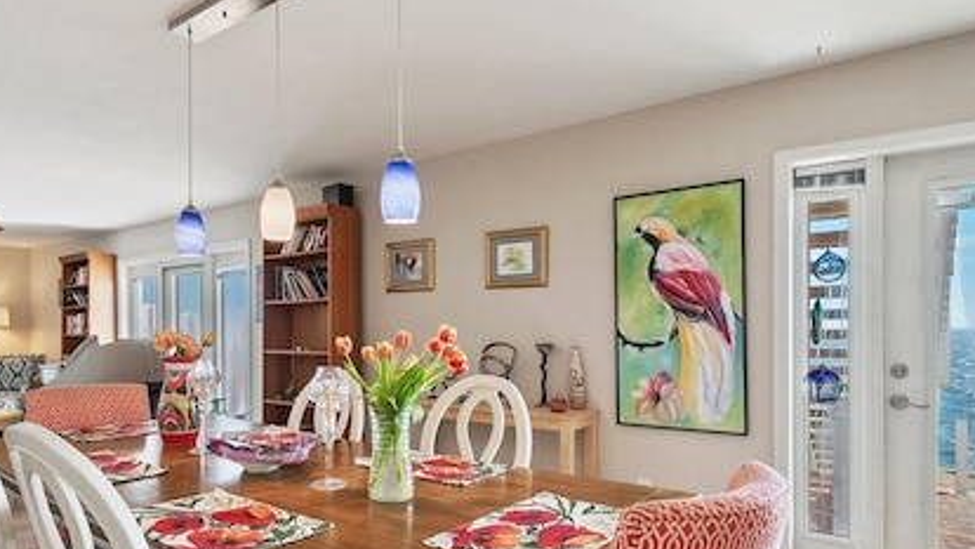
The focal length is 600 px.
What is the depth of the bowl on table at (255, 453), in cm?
186.9
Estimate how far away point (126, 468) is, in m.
1.868
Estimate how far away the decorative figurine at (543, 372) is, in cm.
337.7
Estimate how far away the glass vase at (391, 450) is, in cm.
151.7
